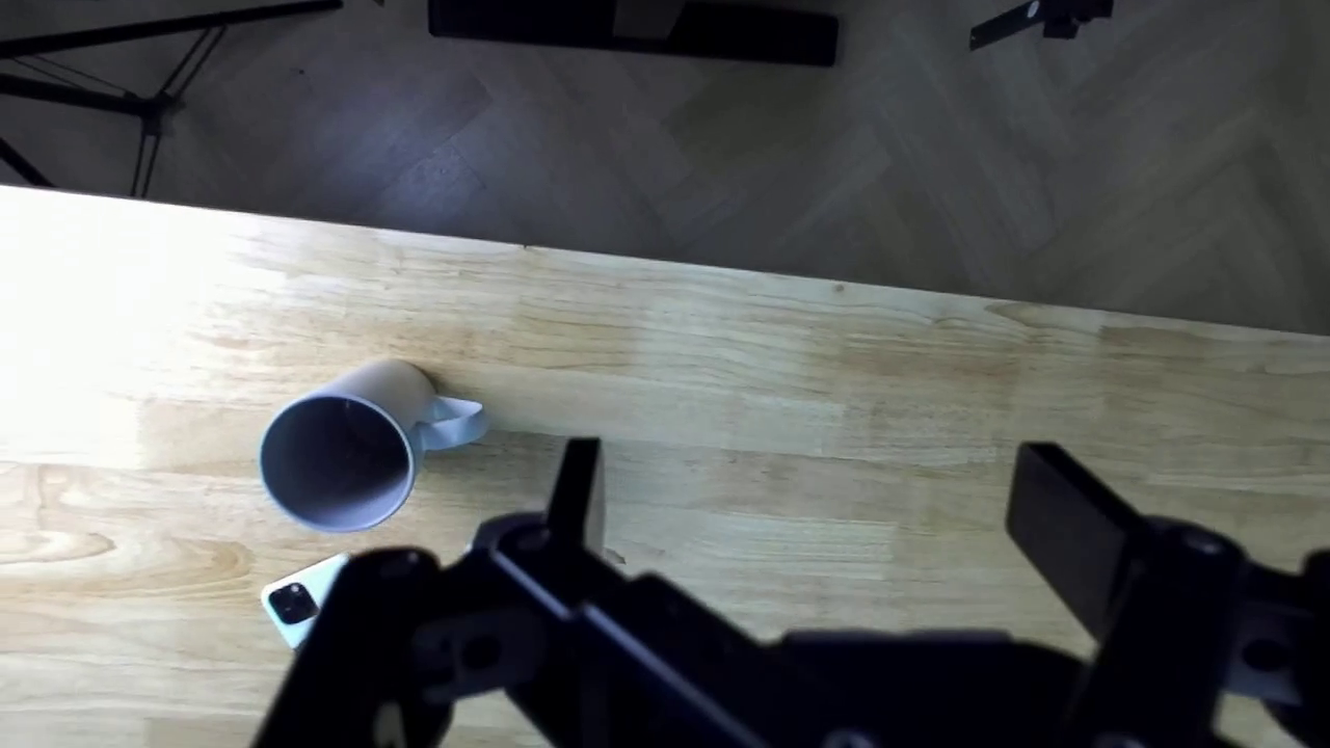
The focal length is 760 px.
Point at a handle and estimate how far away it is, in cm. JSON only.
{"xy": [454, 427], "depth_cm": 45.6}
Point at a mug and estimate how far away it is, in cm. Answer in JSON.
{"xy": [348, 439], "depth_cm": 53.8}
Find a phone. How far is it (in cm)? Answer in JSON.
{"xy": [293, 598], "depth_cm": 57.0}
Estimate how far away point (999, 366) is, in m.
0.594
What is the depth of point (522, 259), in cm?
54.0
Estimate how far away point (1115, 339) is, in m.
0.598
